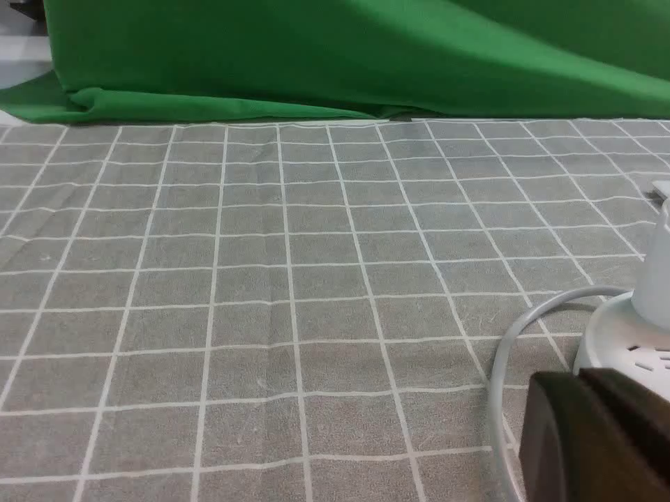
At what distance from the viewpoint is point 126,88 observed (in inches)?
23.19

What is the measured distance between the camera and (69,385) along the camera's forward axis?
32.9cm

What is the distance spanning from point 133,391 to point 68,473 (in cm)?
5.3

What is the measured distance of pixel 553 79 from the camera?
2.004 feet

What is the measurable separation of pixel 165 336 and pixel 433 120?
37.4 centimetres

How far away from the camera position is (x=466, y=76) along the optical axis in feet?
1.966

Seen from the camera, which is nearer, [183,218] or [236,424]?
[236,424]

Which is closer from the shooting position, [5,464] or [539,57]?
[5,464]

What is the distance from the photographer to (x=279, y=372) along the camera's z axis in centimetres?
33.8

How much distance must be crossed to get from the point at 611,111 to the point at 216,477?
1.780 ft

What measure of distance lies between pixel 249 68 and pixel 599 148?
0.329 m

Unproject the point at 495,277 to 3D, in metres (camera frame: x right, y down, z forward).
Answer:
(0.106, 0.018, 0.416)

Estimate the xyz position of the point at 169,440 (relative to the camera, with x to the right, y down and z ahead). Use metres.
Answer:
(-0.079, 0.091, 0.300)

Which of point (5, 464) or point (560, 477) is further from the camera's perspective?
point (5, 464)

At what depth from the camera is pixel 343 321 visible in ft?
1.228

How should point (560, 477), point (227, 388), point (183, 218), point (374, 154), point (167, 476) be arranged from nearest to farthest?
point (560, 477), point (167, 476), point (227, 388), point (183, 218), point (374, 154)

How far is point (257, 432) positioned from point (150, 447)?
1.96 inches

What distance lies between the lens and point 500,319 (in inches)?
14.95

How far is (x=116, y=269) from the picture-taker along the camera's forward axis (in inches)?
16.27

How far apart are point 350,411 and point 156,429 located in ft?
0.311

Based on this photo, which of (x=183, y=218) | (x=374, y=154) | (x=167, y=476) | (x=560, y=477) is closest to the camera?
(x=560, y=477)

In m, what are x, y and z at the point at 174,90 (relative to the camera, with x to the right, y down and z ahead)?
(-0.150, -0.150, 0.593)

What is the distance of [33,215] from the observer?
1.525ft
